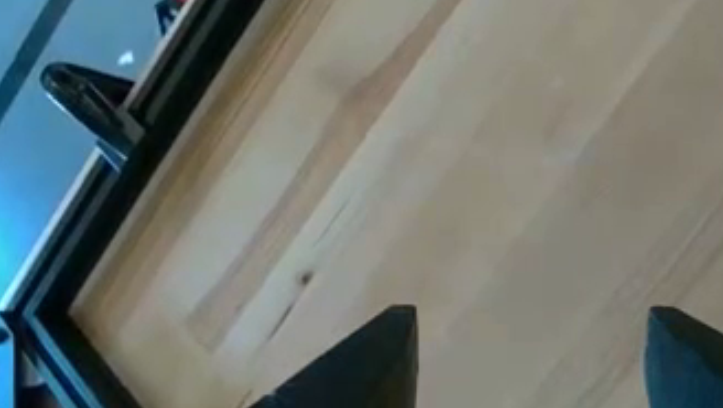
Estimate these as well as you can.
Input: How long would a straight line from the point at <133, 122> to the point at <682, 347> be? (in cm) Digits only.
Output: 34.6
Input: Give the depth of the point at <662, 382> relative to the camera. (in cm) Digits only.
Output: 9.3
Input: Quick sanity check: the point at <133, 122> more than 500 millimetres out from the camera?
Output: no
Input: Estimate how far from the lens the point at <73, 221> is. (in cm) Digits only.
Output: 41.1
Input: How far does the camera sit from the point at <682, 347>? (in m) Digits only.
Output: 0.084
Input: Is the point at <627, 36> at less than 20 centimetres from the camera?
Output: no
